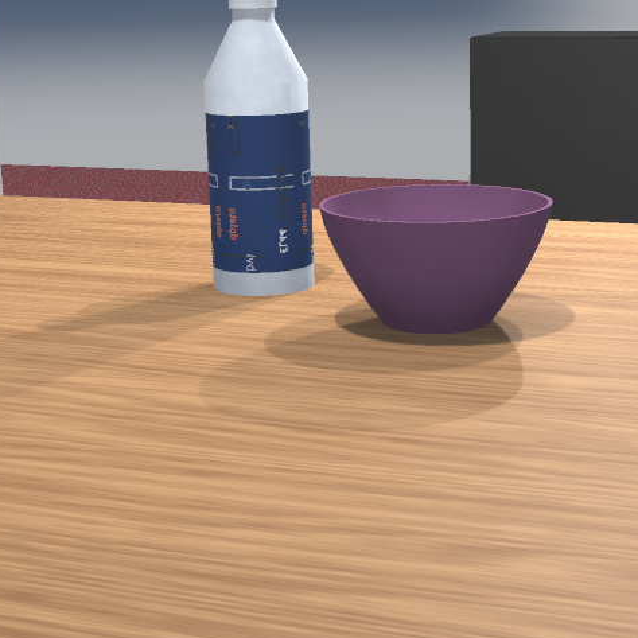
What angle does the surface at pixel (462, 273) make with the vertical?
Roughly 27 degrees
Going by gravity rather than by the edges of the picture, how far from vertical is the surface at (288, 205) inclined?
Roughly 0 degrees
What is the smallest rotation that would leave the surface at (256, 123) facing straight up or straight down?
Roughly 90 degrees
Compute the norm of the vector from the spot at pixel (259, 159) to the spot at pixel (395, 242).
Roughly 160 mm
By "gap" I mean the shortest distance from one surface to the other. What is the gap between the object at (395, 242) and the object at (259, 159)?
Roughly 54 mm
